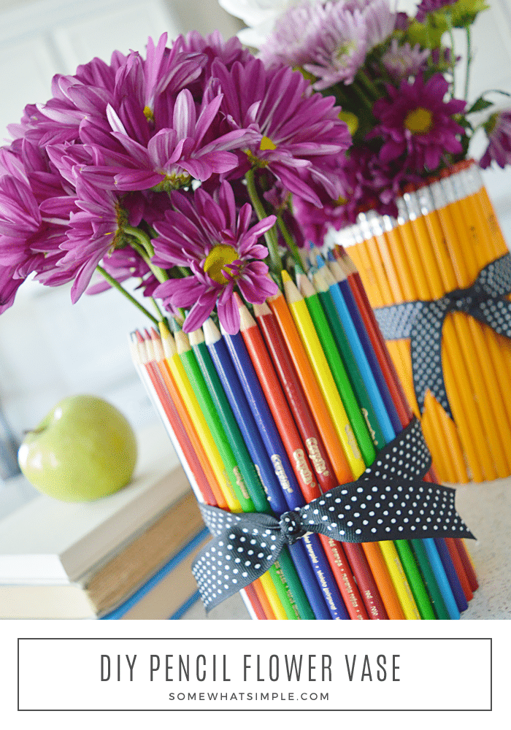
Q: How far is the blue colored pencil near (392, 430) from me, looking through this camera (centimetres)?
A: 35.4 centimetres from the camera.
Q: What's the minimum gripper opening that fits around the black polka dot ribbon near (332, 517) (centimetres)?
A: Something like 2.0 centimetres.
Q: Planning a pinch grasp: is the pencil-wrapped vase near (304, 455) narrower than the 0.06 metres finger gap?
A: no
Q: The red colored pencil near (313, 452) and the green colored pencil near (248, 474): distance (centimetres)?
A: About 2.8 centimetres.
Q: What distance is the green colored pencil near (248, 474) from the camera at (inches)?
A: Looks like 13.6 inches.
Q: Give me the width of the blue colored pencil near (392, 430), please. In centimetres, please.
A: That'd be about 0.8 centimetres.
